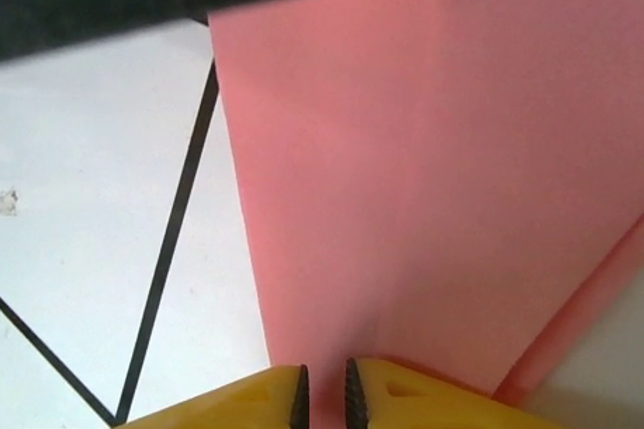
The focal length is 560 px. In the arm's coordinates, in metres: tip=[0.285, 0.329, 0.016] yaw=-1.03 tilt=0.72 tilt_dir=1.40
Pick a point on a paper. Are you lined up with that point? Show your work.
Paper: pixel (459, 154)
Going straight down, the gripper lands at: (345, 382)
Error right in the image ≈ 0.021 m
Error up in the image ≈ 0.040 m
Image right, in the arm's axes = (cos(yaw), sin(yaw)) = (cos(-1.03), sin(-1.03)) = (0.515, -0.857)
Image up, in the arm's axes = (-sin(yaw), cos(yaw)) = (0.857, 0.515)
Move = error right × image right + error up × image up = 0.021 × (0.515, -0.857) + 0.040 × (0.857, 0.515) = (0.045, 0.003) m
Target = tip + move = (0.285, 0.329) + (0.045, 0.003) = (0.330, 0.332) m
Length of the move = √(0.045² + 0.003²) = 0.045 m
Lined up (within 0.02 m)? 0.045 ≥ 0.02, so no
